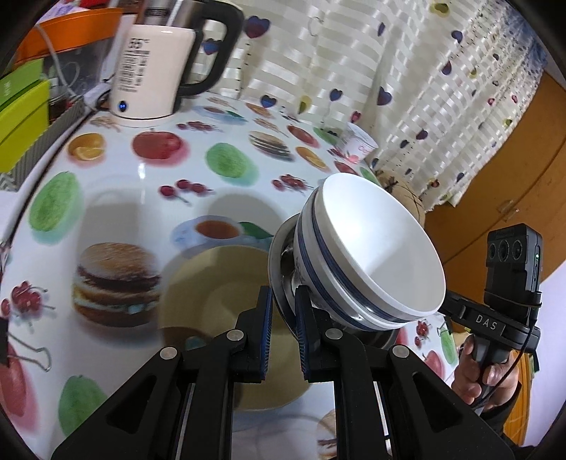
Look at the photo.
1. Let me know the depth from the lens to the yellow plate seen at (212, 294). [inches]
6.7
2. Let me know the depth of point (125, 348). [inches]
5.1
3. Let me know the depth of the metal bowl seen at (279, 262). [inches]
5.3
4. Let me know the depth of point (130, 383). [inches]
1.8
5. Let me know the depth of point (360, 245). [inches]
6.5
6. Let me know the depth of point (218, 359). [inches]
2.5
